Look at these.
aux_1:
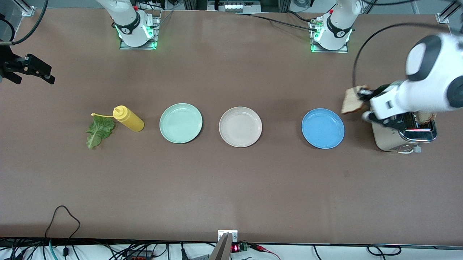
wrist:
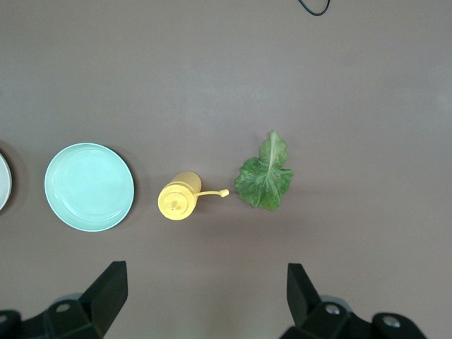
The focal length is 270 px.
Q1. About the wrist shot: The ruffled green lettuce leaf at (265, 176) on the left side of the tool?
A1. nope

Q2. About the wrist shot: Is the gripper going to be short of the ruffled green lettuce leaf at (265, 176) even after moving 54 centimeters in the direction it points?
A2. nope

